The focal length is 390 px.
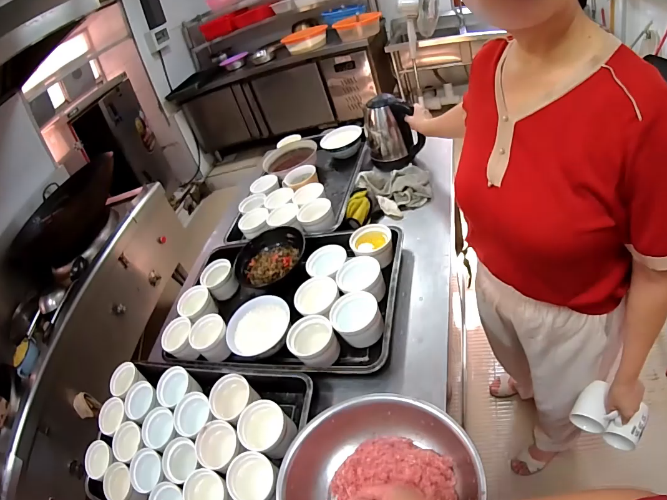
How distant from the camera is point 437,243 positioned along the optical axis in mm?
905

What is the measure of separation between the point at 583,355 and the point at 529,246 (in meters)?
0.28

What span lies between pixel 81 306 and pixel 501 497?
180.9cm

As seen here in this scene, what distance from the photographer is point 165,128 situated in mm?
2940

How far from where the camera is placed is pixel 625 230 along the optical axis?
40.3 centimetres

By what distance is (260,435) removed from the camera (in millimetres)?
605

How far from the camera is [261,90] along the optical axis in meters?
2.81

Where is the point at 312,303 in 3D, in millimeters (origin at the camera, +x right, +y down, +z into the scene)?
(-46, 110, 798)

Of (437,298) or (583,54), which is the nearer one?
(583,54)

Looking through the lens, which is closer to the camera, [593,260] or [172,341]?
[593,260]

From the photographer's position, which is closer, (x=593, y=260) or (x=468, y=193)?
(x=593, y=260)

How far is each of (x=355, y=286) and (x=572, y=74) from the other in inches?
21.97

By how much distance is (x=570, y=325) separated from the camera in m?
0.55

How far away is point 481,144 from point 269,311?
22.05 inches

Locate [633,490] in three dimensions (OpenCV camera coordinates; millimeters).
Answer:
(265, 232, 224)

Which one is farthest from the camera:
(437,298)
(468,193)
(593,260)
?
(437,298)

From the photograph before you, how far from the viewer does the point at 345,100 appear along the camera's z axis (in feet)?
8.65

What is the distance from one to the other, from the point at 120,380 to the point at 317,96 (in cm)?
236.8

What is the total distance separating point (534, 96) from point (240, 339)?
72.8 centimetres

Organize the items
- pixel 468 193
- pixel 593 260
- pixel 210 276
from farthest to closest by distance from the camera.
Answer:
pixel 210 276, pixel 468 193, pixel 593 260

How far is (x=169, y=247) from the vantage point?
6.855 ft

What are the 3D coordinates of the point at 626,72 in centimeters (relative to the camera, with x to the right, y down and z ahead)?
(32.3, -21.8, 31.6)

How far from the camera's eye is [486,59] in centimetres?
53.9
